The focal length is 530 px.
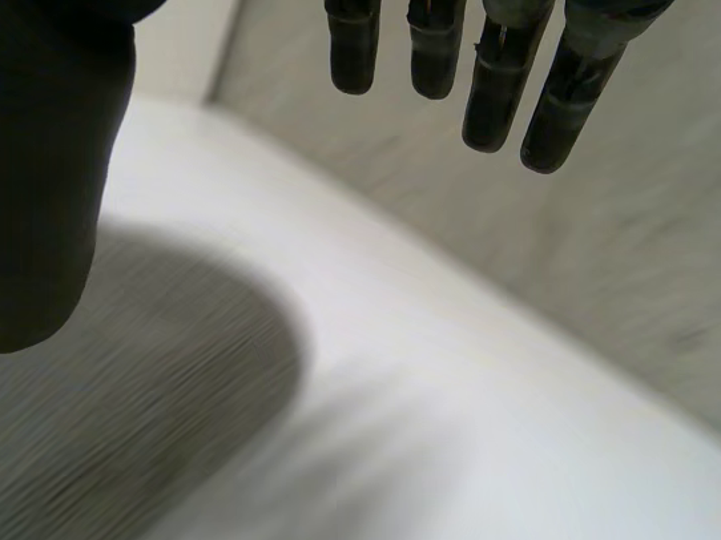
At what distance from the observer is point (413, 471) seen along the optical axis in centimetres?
29.9

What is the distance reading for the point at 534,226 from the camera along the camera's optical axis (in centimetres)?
63.5

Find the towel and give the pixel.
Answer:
[57,458]

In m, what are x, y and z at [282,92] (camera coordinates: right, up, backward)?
(-0.122, 0.277, -0.817)

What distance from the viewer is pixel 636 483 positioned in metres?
0.40

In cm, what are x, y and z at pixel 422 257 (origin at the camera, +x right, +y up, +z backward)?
(7.6, 1.5, -65.4)

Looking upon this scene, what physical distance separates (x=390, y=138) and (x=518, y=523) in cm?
53.7

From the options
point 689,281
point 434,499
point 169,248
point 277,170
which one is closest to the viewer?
point 434,499

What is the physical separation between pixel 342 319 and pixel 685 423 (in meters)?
0.40

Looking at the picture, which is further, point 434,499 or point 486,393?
point 486,393

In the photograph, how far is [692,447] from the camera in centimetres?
50.7

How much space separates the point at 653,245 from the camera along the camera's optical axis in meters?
0.57

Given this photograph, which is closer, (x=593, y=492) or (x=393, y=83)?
(x=593, y=492)

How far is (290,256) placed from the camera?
476 mm

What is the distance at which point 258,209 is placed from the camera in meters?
0.54

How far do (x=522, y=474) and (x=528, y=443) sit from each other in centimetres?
4.0

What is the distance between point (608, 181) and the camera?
587 mm

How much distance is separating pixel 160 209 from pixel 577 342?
1.574 ft
